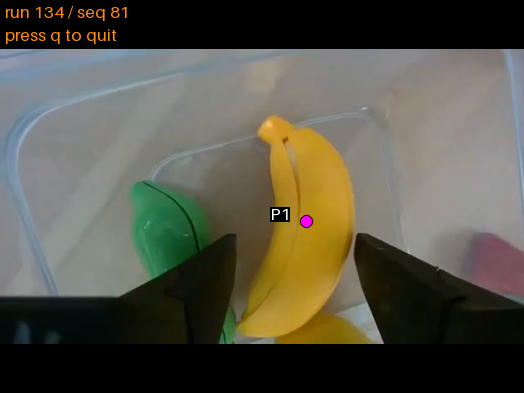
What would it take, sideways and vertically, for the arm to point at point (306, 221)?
0.006 meters right; 0.014 meters up

